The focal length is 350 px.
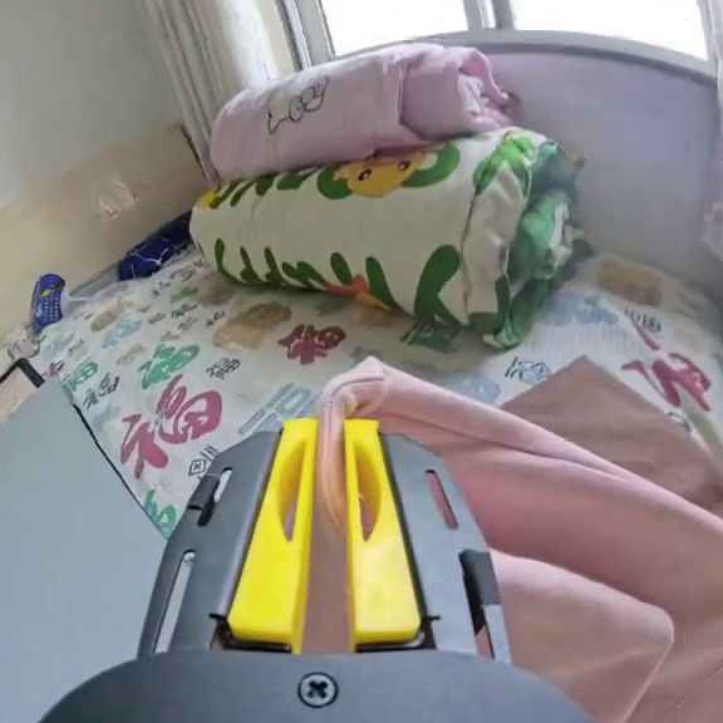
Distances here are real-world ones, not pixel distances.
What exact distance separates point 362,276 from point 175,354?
0.487m

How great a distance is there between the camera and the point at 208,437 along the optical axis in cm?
54.5

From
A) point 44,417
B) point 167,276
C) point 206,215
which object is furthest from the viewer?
point 167,276

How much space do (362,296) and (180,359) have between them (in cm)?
44.5

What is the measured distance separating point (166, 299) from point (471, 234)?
1.008 meters

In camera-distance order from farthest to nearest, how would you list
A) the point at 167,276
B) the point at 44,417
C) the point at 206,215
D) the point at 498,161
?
1. the point at 167,276
2. the point at 206,215
3. the point at 44,417
4. the point at 498,161

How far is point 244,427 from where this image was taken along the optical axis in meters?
0.552

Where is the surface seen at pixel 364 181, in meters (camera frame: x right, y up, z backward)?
(0.011, 0.353, -0.653)

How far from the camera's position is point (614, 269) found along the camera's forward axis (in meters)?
0.802

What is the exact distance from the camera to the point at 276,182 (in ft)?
2.691

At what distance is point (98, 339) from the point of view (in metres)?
0.978

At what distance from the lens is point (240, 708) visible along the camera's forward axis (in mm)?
35

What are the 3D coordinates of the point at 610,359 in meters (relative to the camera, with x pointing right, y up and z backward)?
(0.442, 0.017, -0.545)

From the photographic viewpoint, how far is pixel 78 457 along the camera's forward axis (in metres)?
0.552

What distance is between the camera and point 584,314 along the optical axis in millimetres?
670

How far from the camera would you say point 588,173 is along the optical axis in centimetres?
78.6

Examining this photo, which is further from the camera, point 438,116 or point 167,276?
point 167,276

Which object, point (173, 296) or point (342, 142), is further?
point (173, 296)

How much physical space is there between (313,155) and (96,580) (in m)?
0.922

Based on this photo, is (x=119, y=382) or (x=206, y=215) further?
(x=206, y=215)

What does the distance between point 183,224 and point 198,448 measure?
1.539m

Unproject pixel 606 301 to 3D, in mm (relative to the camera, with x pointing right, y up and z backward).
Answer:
(551, 150, -693)

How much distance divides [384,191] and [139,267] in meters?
1.296
